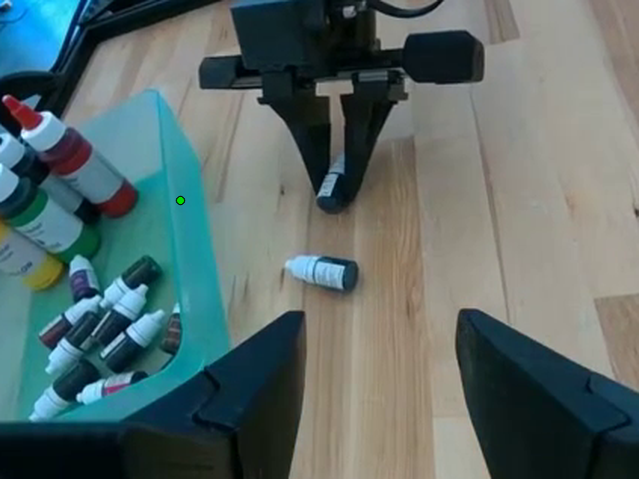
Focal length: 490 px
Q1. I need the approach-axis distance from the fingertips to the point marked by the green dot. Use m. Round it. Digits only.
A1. 0.22

